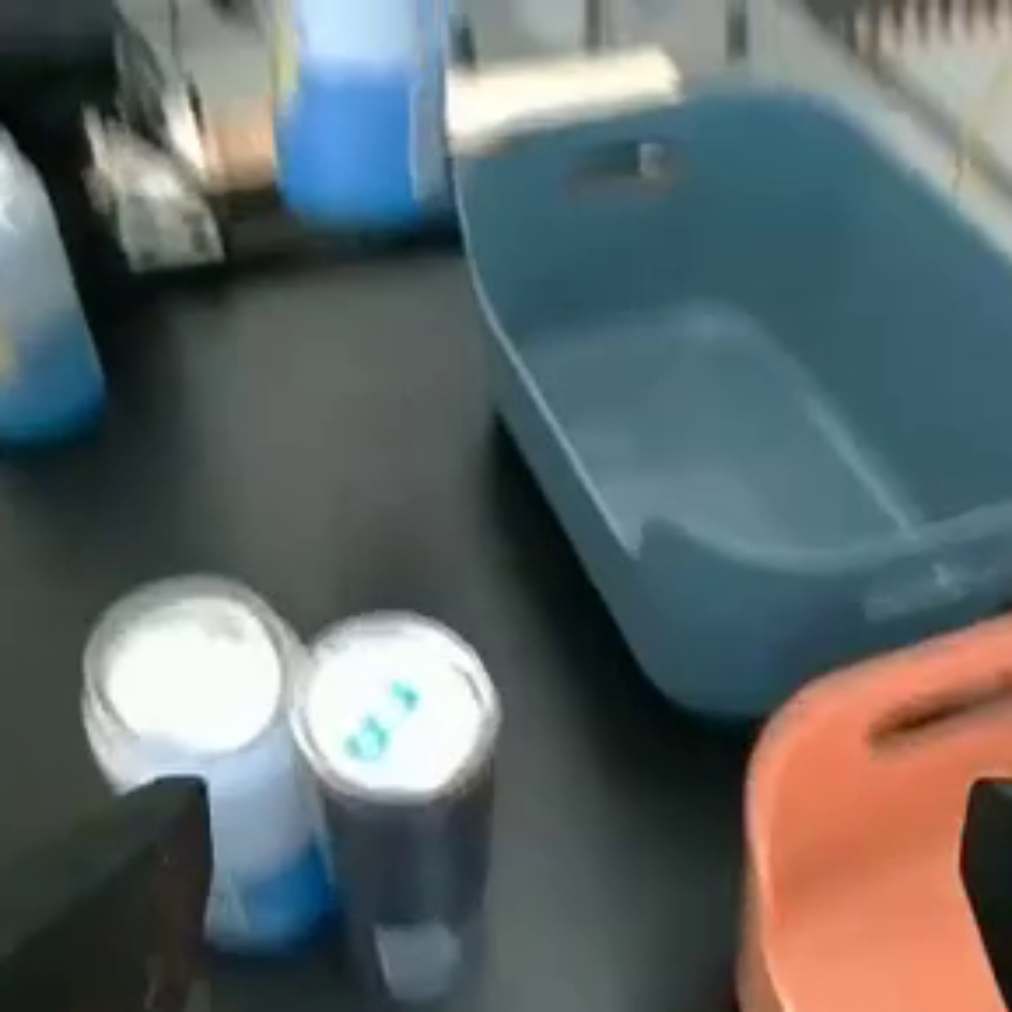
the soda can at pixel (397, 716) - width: 1.7in
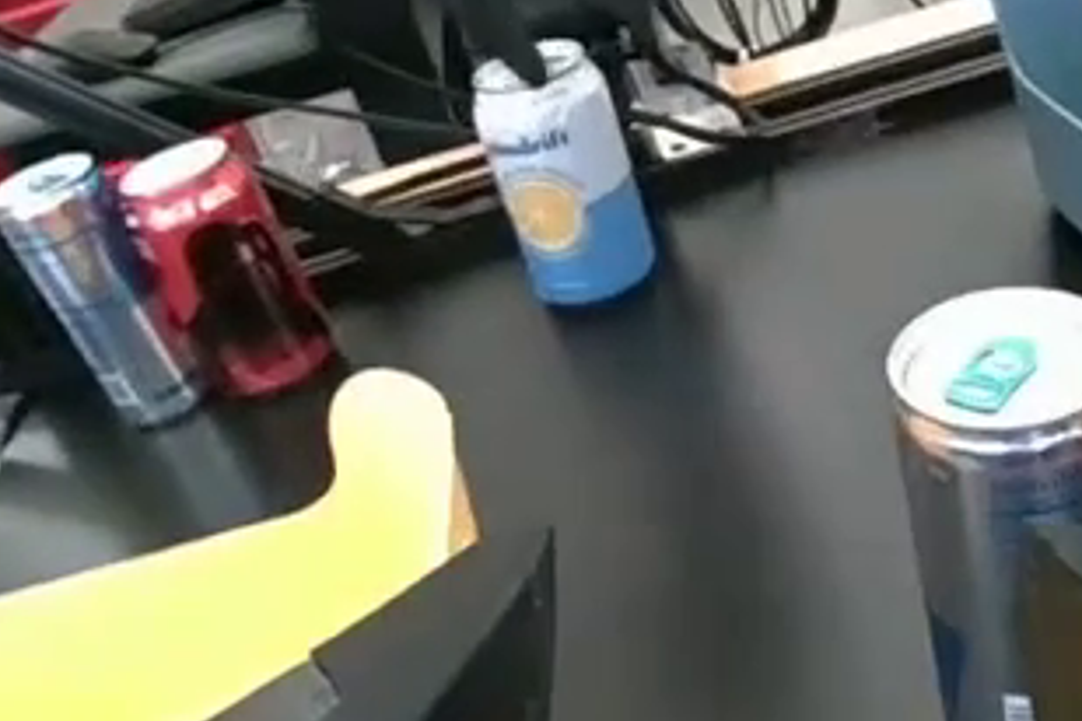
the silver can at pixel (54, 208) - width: 1.8in
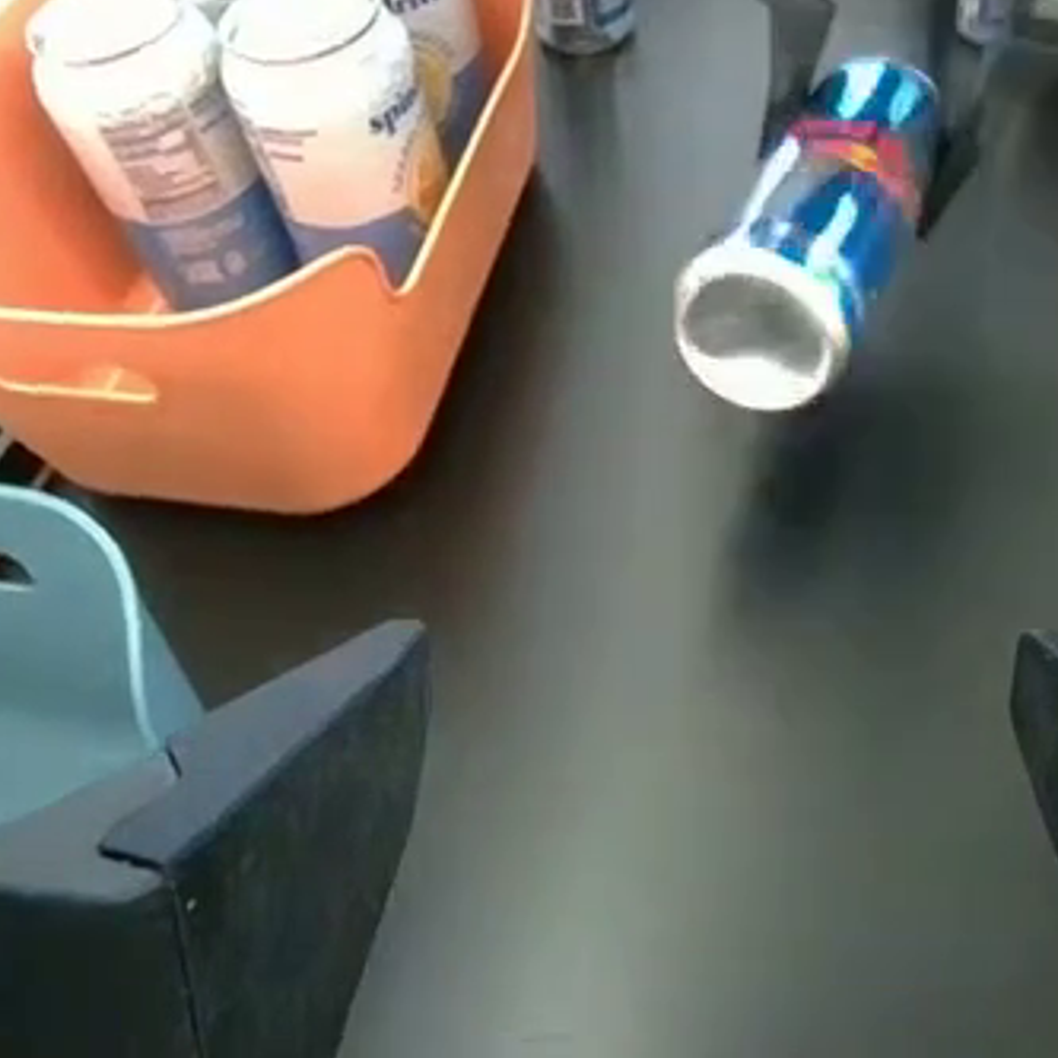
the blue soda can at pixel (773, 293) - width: 1.9in
